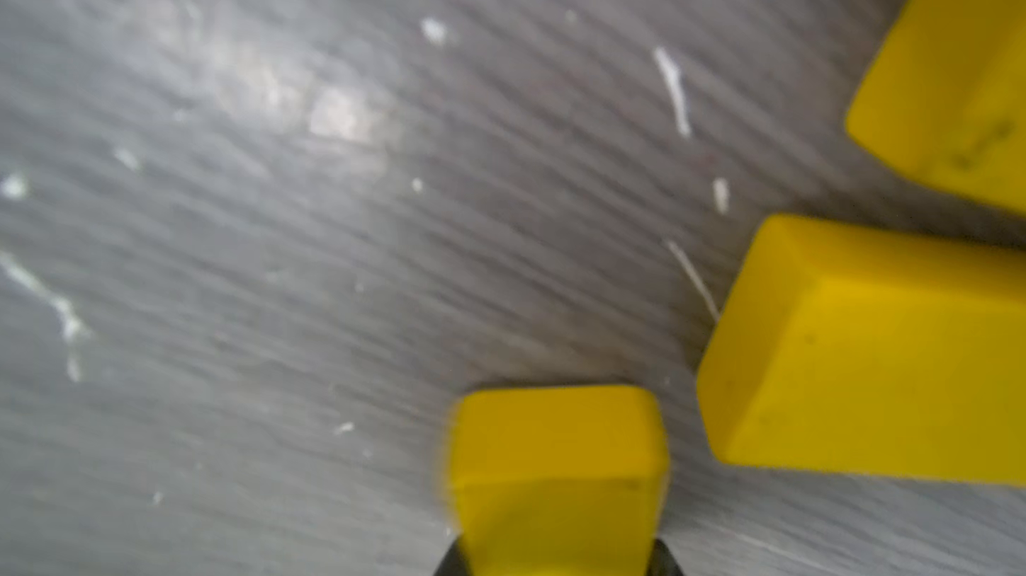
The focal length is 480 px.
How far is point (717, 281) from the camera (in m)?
0.062
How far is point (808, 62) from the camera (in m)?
0.047
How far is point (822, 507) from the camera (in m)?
0.095
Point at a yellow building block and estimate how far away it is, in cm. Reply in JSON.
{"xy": [900, 353], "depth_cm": 5.1}
